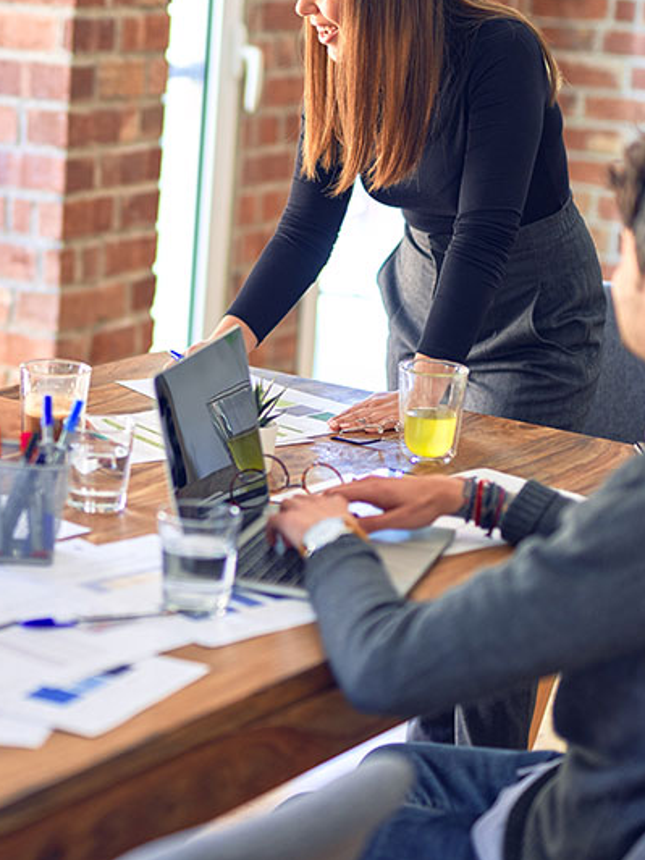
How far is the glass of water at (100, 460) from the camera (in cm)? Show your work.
Opposite edges: (103, 418), (93, 513)
True size ~ 10.5 cm
Size in pixels = sqrt((103 - 93)**2 + (513 - 418)**2) = 96 px
Focal length ~ 1750 px
Depth = focal length * true size / size in pixels = 1750 * 10.5 / 96 = 191.4 cm
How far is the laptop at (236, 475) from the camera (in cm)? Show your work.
Opposite edges: (179, 359), (403, 592)
True size ~ 34.5 cm
Size in pixels = sqrt((403 - 179)**2 + (592 - 359)**2) = 323 px
Depth = focal length * true size / size in pixels = 1750 * 34.5 / 323 = 186.9 cm
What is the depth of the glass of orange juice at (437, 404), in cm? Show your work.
Opposite edges: (432, 359), (432, 463)
True size ~ 12.7 cm
Size in pixels = 463 - 359 = 104 px
Depth = focal length * true size / size in pixels = 1750 * 12.7 / 104 = 213.7 cm
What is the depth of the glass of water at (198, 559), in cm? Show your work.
Opposite edges: (198, 502), (198, 617)
True size ~ 10.4 cm
Size in pixels = 617 - 502 = 115 px
Depth = focal length * true size / size in pixels = 1750 * 10.4 / 115 = 158.3 cm
